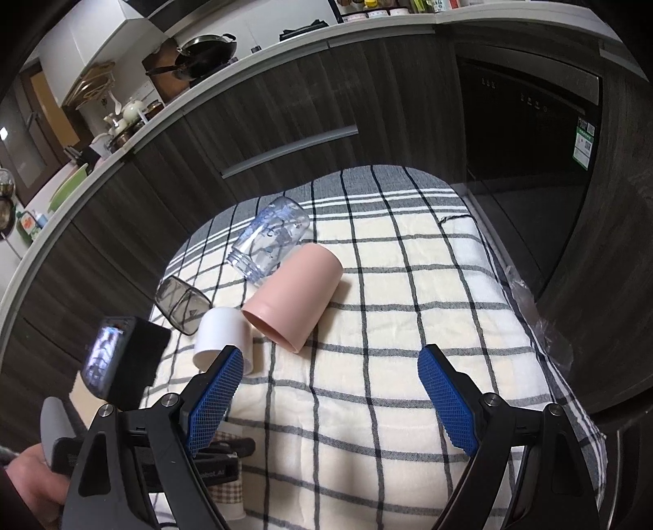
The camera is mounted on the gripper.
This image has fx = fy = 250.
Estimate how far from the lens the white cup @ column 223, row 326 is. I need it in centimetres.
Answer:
25.1
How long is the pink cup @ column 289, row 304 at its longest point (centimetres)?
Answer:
12.2
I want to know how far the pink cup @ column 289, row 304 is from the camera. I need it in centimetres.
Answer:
23.8
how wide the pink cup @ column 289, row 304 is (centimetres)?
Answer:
6.6
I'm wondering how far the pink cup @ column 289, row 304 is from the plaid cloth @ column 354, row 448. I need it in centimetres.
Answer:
15.0
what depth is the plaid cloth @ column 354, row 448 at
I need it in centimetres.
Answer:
19.1
